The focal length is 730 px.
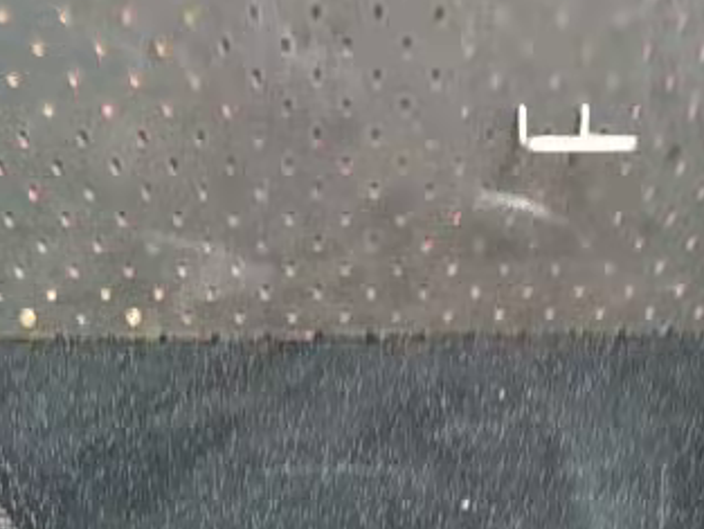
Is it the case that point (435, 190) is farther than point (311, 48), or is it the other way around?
point (435, 190)

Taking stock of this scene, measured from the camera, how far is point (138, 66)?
31.0cm

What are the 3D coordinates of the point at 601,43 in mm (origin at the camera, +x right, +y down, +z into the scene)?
(107, -95, 314)

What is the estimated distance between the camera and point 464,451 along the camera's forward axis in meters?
0.312

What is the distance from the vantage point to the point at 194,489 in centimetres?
29.0

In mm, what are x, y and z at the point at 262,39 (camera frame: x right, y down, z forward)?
(-38, -96, 308)

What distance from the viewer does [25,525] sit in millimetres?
273

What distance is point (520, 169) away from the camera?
340 mm

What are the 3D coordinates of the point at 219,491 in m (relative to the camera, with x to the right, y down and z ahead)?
(-0.053, 0.090, 0.289)

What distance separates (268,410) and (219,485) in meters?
0.046

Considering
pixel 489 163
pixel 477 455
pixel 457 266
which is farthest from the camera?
pixel 457 266

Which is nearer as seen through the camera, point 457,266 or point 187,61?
point 187,61

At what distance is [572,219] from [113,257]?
222 millimetres

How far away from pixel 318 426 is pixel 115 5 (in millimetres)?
198

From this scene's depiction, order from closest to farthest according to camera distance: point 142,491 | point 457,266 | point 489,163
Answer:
point 142,491 < point 489,163 < point 457,266

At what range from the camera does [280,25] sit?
306mm

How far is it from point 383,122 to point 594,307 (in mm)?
147

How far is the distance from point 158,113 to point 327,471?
17.0cm

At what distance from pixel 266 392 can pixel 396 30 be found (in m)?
0.172

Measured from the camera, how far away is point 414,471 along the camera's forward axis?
0.987 ft

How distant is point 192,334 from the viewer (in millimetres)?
371

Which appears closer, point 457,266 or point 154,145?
point 154,145

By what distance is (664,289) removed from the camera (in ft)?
1.218
